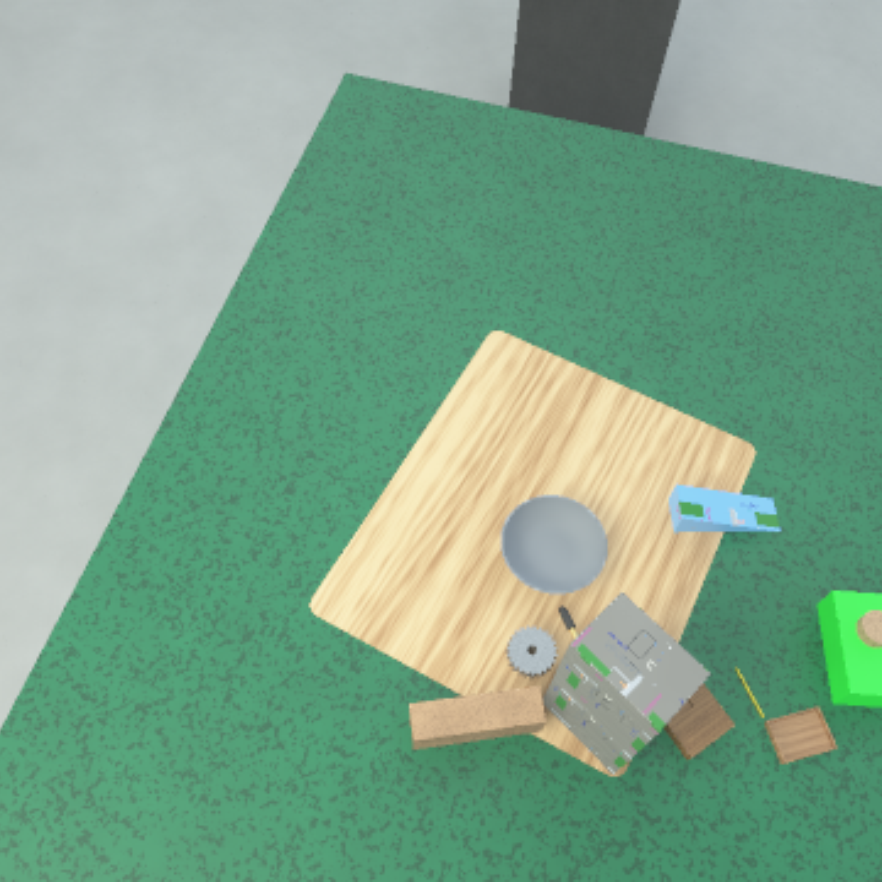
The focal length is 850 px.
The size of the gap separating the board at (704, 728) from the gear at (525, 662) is 11.8 cm.
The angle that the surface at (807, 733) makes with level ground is 1°.
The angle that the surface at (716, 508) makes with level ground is 16°.
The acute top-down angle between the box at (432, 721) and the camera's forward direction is 81°.
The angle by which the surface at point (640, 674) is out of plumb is 90°.
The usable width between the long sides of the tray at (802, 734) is 4.2 cm.
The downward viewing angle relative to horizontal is 59°.
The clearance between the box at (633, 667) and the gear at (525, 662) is 1.7 cm.
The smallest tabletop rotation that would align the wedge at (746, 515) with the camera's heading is 88°.
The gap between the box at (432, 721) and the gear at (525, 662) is 1.9 cm.
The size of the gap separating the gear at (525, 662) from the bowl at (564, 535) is 3.9 cm.
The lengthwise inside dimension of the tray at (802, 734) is 6.1 cm.
